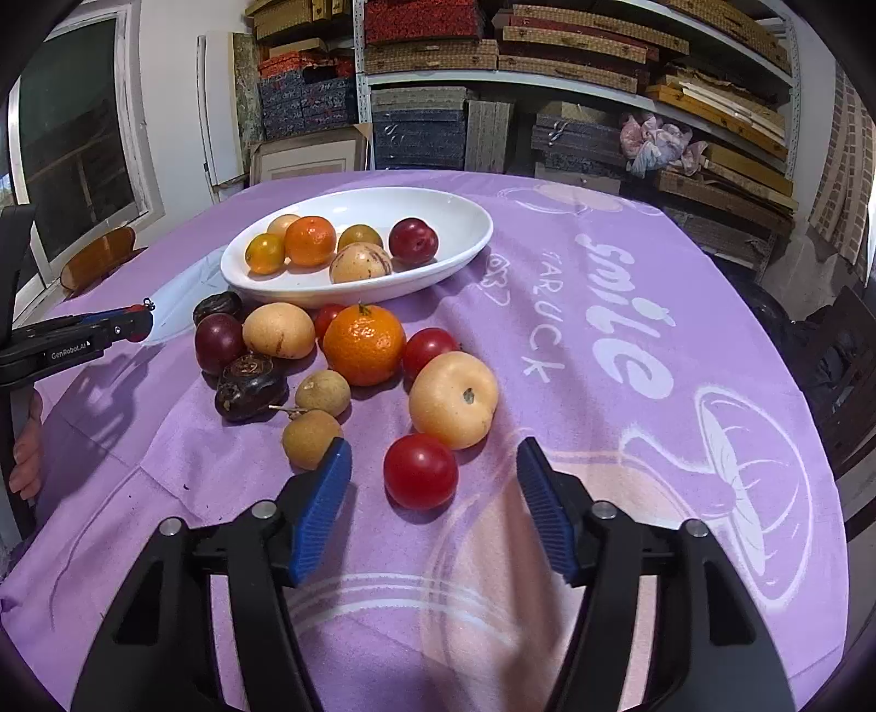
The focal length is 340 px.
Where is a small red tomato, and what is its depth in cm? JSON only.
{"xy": [420, 471], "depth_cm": 12.3}
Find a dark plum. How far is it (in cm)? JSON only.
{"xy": [414, 241], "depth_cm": 25.3}
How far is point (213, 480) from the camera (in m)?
0.14
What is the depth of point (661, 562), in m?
0.05
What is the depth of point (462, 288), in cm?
25.9
